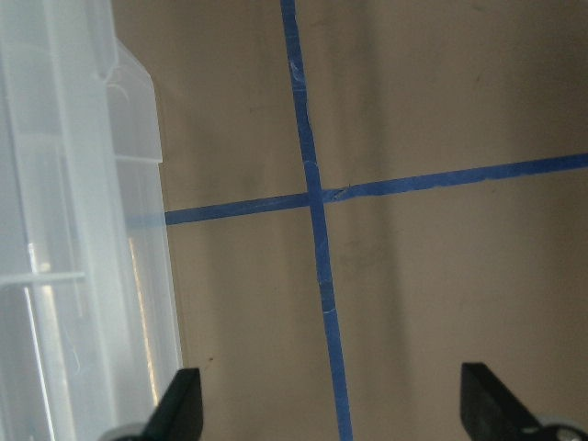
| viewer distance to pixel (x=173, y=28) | 0.301 m |
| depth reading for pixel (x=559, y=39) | 0.294 m |
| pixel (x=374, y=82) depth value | 0.301 m |
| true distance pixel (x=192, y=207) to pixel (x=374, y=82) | 0.158 m |
